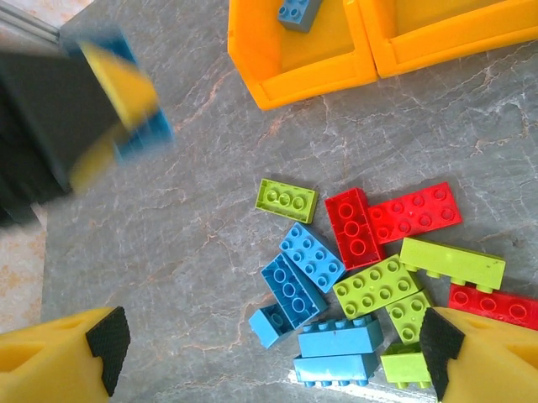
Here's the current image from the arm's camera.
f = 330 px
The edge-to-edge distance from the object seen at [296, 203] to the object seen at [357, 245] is 0.016 metres.
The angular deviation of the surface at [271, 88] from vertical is 44°.
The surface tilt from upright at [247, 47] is 3°.
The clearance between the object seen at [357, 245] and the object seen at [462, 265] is 0.018 metres.
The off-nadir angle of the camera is 35°.
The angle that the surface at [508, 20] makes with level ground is 46°.
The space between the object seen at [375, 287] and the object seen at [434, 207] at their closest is 0.011 metres.
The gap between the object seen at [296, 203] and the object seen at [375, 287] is 0.062 metres.
